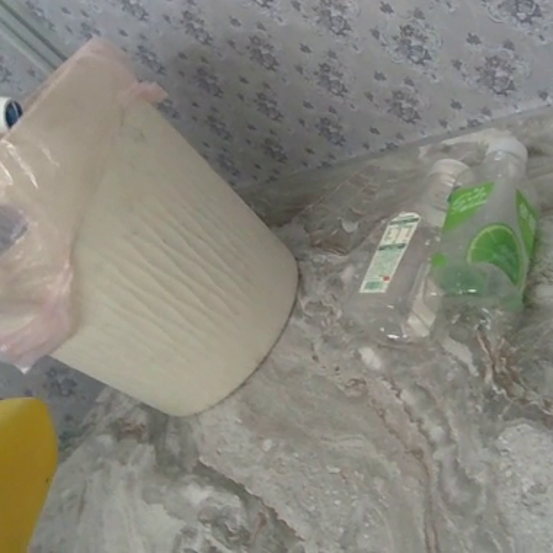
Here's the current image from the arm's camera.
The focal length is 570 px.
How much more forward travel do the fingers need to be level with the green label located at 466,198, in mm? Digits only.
310
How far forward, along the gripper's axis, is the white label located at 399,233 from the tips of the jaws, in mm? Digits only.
319
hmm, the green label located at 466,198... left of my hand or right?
right
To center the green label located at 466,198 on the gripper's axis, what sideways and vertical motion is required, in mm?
right: 102, down: 101
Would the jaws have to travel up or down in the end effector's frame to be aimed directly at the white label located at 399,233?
down
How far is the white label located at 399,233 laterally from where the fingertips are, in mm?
right: 55
